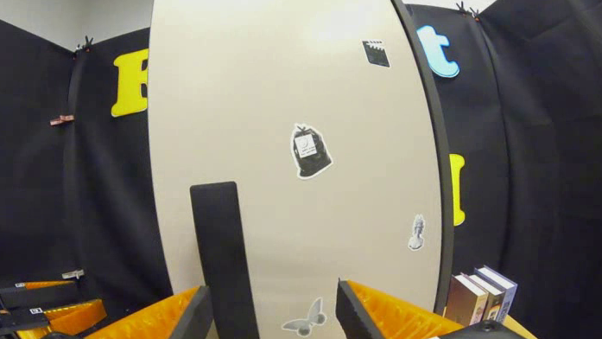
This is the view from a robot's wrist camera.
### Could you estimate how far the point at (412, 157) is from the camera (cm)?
The depth is 31.9cm.

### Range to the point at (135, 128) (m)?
Somewhere near 0.847m.

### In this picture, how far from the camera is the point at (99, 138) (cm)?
It's roughly 83.8cm from the lens.

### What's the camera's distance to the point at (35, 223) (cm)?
That's 60.0cm.

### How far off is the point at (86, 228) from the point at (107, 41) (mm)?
roughly 927mm

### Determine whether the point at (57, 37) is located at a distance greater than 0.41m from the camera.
yes

